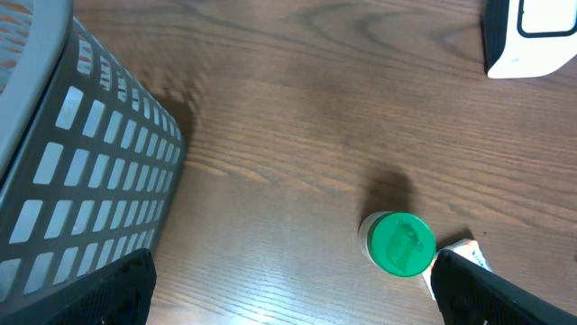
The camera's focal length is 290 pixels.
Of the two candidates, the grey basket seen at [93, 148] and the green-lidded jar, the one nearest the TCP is the grey basket.
